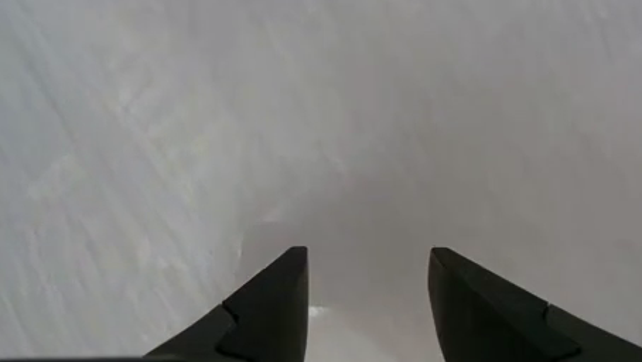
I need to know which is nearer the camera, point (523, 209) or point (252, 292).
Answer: point (252, 292)
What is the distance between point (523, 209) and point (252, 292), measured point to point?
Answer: 14.6 cm
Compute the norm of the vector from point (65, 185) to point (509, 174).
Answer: 18.8 cm
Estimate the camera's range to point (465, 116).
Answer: 19.5 cm
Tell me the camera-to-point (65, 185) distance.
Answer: 19.4 cm
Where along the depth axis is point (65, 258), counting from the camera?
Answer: 19.2 cm
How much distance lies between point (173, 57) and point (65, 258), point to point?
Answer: 9.6 cm
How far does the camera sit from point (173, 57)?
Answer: 19.3 cm
